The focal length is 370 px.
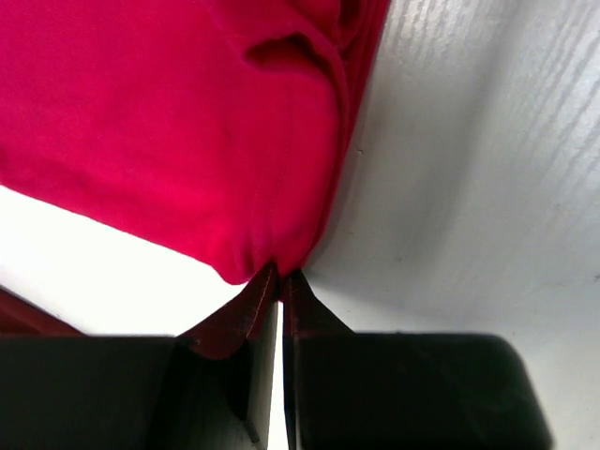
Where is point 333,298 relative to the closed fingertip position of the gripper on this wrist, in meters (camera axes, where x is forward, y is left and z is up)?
(0.002, -0.021, -0.011)

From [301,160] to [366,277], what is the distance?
5.1cm

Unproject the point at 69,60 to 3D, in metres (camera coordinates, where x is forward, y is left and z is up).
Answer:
(0.135, 0.084, 0.063)

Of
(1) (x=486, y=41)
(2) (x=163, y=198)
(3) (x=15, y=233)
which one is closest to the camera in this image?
(1) (x=486, y=41)

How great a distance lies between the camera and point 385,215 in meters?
0.118

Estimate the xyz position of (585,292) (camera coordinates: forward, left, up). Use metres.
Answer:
(0.104, -0.083, -0.018)

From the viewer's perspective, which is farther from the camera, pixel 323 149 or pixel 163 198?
pixel 163 198

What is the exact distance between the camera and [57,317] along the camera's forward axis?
1.025ft

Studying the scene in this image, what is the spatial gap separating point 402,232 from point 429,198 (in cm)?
1.5

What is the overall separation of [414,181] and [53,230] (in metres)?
0.222

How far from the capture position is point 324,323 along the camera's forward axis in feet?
0.282

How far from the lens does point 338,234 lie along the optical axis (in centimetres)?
13.1

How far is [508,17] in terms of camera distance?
0.256 ft

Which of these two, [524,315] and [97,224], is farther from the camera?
[97,224]

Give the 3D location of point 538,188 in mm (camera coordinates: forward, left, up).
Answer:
(94, -63, 11)

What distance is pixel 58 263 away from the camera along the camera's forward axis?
0.823 feet

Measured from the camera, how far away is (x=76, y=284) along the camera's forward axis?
0.844ft

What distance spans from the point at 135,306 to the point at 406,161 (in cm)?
19.9

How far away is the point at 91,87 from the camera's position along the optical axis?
0.138m

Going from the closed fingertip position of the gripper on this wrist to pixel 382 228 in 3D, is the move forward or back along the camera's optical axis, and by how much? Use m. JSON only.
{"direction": "back", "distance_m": 0.028}

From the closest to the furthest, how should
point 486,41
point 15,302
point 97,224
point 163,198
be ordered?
point 486,41, point 163,198, point 97,224, point 15,302

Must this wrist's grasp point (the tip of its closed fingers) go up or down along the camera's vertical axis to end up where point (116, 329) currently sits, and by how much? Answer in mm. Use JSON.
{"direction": "down", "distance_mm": 57}

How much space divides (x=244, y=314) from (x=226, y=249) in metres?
0.065

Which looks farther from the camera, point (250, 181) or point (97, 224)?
point (97, 224)

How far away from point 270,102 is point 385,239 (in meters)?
0.058

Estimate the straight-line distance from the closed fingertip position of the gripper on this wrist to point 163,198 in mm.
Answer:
60

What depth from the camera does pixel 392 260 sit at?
0.417ft
